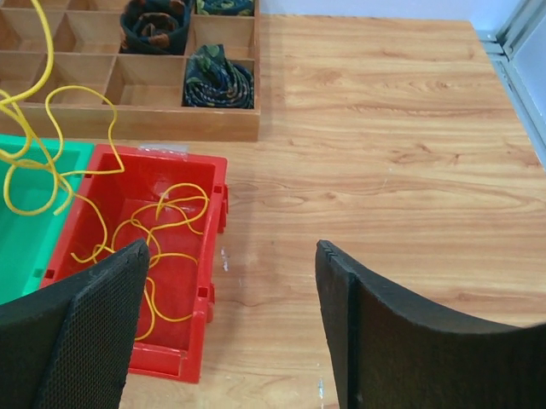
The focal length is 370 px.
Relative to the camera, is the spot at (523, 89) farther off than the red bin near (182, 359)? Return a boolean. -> True
